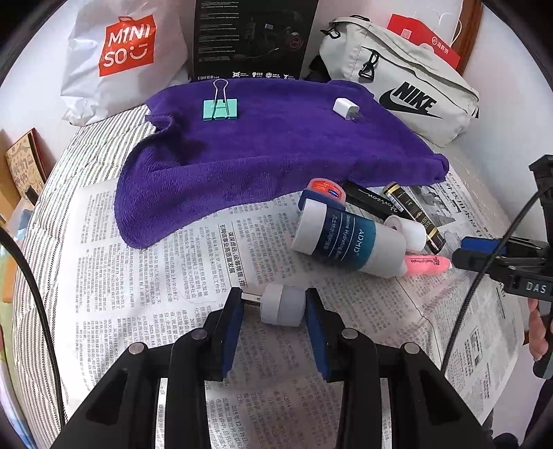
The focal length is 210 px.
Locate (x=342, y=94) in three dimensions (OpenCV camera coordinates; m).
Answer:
(0.118, -0.250, 0.288)

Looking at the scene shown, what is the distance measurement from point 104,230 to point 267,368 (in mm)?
158

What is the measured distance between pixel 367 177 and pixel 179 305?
0.631 ft

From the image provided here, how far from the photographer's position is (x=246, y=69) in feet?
0.98

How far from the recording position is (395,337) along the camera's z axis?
0.389 feet

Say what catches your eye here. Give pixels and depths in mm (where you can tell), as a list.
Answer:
- small white cylindrical USB adapter [282, 305]: 106 mm
- newspaper [172, 276]: 126 mm
- green binder clip [220, 108]: 217 mm
- purple towel [259, 155]
- white charger [345, 108]: 259 mm

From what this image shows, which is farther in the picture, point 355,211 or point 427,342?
point 355,211

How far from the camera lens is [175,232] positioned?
14.4 cm

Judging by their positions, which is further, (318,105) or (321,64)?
(321,64)

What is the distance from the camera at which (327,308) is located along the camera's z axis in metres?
0.13

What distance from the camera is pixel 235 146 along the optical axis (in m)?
0.20

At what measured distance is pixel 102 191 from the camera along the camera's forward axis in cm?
14.9

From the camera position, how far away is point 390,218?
0.15 m

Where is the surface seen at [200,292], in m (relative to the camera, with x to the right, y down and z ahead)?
(-0.045, 0.033, 0.124)

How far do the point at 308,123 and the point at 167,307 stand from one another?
0.845 feet

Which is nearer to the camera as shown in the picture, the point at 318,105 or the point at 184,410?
the point at 184,410

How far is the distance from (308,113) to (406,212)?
0.20 m

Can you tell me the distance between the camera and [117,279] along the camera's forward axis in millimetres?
117
